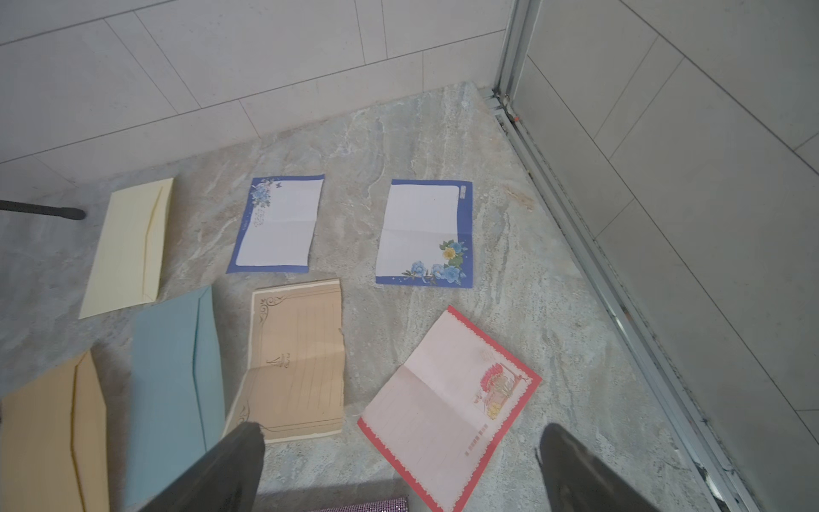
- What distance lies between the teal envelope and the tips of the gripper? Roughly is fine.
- 38 cm
